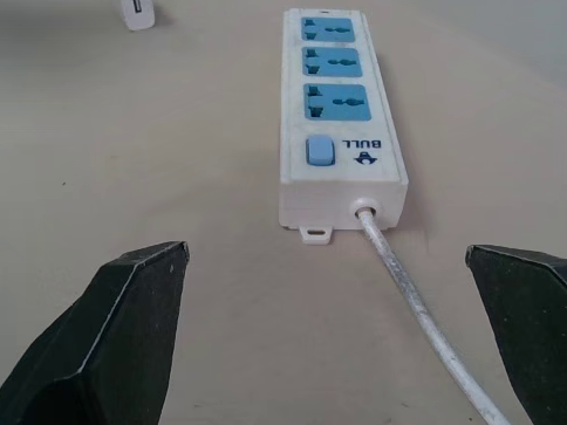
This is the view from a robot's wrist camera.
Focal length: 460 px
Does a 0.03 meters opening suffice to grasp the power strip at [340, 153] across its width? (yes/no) no
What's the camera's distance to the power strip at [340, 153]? 20.8 centimeters
